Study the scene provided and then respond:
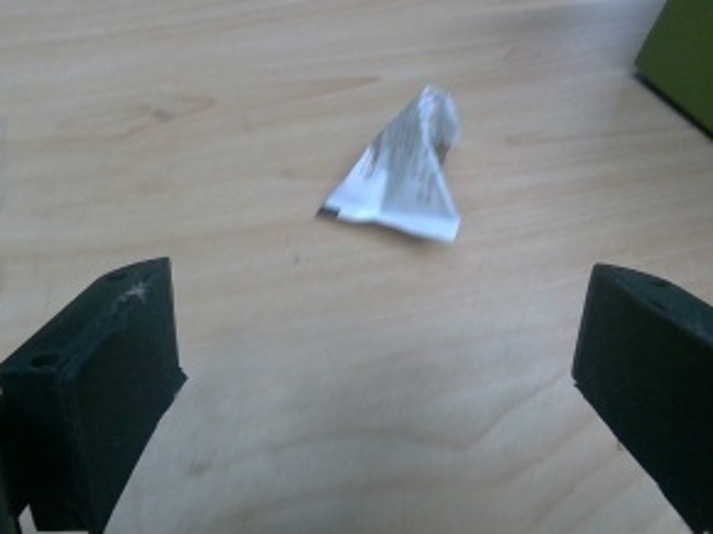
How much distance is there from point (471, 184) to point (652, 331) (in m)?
0.122

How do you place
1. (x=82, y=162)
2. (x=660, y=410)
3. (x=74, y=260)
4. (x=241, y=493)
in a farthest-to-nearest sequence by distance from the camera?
(x=82, y=162)
(x=74, y=260)
(x=241, y=493)
(x=660, y=410)

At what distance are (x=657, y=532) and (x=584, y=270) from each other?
79 mm

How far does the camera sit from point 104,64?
229 mm

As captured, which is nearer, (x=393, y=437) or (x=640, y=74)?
(x=393, y=437)

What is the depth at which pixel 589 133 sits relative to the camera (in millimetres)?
222

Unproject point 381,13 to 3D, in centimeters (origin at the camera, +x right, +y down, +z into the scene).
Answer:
(1.2, -12.9, 27.4)

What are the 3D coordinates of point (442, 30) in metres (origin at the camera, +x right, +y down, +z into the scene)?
(0.042, -0.117, 0.268)

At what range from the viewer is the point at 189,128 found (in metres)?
0.206

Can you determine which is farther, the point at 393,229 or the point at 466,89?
the point at 466,89

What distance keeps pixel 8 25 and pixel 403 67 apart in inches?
7.40

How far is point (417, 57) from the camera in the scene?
25.0cm

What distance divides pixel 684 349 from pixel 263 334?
105 mm

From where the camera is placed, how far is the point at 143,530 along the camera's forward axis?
117 millimetres

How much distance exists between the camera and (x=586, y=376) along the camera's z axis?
0.320 feet

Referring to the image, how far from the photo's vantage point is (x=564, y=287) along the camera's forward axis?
171mm

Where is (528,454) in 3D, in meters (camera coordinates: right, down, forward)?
(0.043, 0.048, 0.136)

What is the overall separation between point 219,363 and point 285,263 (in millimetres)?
39

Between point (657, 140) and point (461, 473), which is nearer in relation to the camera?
point (461, 473)

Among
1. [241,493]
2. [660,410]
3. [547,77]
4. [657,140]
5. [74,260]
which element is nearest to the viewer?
[660,410]

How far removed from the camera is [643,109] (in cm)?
23.7

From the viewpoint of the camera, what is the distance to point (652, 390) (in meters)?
0.082

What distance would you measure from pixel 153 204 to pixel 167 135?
3.7cm
